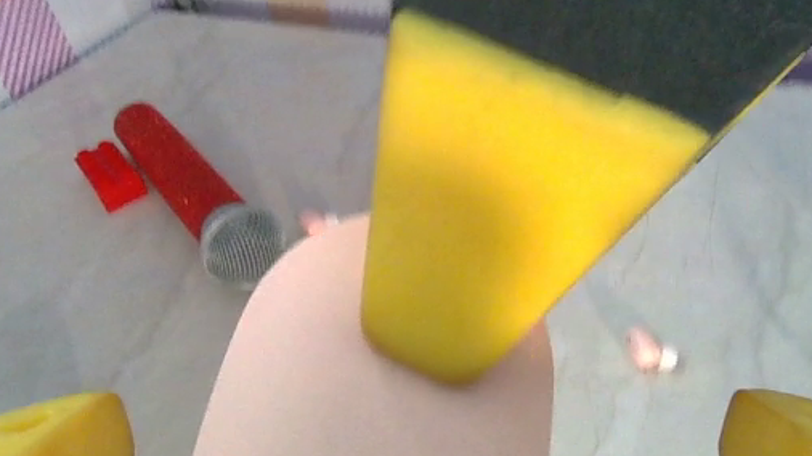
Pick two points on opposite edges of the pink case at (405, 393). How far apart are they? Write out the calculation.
Physical size ≈ 3.9 cm
Edges: (212, 393), (552, 393)
Size in the image = 552 − 212 = 340 px
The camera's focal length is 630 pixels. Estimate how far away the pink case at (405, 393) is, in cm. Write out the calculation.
Distance = focal length × physical size ÷ size in the image = 630 × 3.9 ÷ 340 = 7.2 cm
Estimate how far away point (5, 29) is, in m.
0.618
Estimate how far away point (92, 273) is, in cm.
41.5
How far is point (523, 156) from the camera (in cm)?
6.0
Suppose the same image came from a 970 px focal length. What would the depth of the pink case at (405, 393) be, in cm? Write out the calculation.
Distance = focal length × physical size ÷ size in the image = 970 × 3.9 ÷ 340 = 11.1 cm
